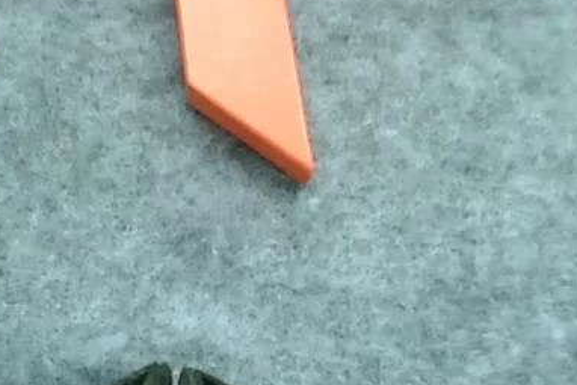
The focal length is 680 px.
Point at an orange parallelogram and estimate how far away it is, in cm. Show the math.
Pixel: (236, 36)
Edge pixels: (180, 53), (292, 34)
Apparent span = √((292 - 180)² + (53 - 34)²) = 114 px
Actual span ≈ 2.6 cm
Distance = focal length · actual span / apparent span = 680 · 2.6 / 114 = 15.5 cm
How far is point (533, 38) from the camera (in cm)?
16.3
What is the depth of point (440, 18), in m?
0.166
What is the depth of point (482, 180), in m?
0.154
